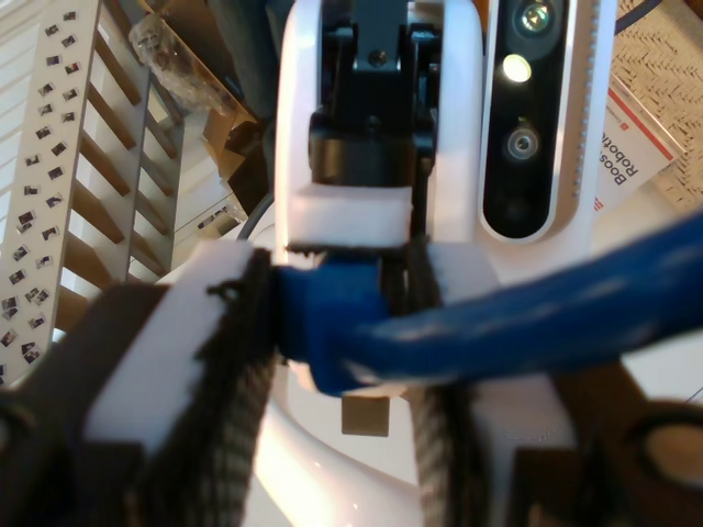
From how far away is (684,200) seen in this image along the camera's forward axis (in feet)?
4.71

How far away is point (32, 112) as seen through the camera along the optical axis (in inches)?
98.64

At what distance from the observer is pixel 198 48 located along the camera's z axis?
2.43m

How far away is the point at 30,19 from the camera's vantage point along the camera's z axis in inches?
104.41

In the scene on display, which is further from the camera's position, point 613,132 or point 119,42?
point 119,42

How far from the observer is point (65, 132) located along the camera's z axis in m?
2.49

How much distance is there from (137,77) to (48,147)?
0.53 meters

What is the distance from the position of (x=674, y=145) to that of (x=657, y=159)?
0.138ft

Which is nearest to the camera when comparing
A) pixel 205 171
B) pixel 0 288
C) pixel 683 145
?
pixel 683 145

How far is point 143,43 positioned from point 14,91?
565 millimetres

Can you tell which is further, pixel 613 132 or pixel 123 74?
pixel 123 74

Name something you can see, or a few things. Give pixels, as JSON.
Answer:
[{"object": "cable", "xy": [527, 309]}]

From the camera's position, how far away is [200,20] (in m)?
2.45

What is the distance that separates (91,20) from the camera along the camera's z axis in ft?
8.46

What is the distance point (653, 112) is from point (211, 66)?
62.52 inches

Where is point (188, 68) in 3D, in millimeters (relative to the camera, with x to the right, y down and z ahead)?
(-637, -718, 2507)

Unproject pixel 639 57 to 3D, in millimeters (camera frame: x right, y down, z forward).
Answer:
(544, -396, 1309)

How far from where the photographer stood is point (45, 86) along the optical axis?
8.287ft
